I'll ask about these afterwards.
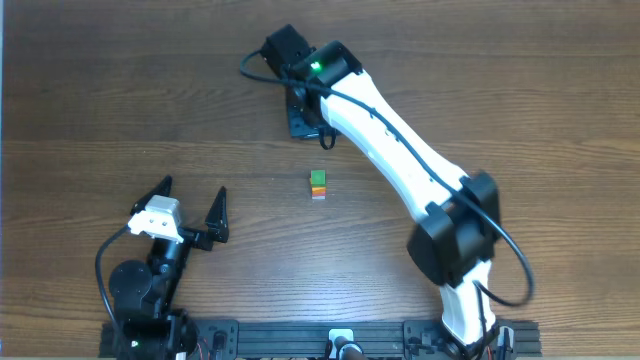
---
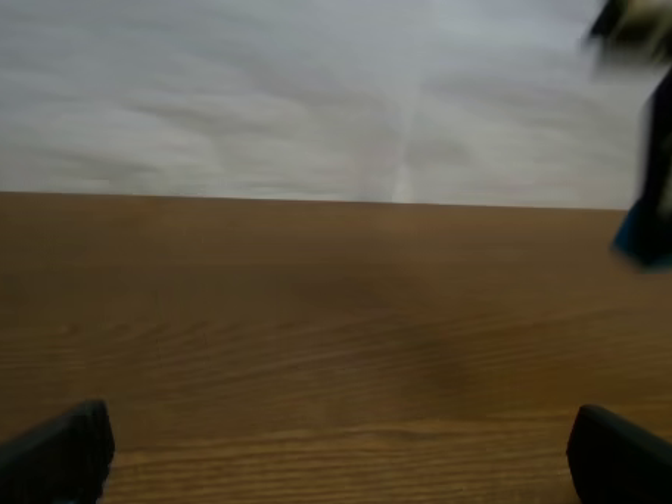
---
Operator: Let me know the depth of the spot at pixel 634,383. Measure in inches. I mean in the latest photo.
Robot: 15.8
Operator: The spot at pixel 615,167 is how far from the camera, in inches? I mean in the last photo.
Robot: 29.1
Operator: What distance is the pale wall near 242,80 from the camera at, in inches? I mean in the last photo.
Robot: 22.2
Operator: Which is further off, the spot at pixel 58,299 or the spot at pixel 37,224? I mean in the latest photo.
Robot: spot at pixel 37,224
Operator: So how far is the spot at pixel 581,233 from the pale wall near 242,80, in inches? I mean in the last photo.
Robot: 19.9
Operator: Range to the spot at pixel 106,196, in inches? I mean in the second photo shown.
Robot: 23.2
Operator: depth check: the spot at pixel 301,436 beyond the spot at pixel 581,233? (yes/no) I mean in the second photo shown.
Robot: No
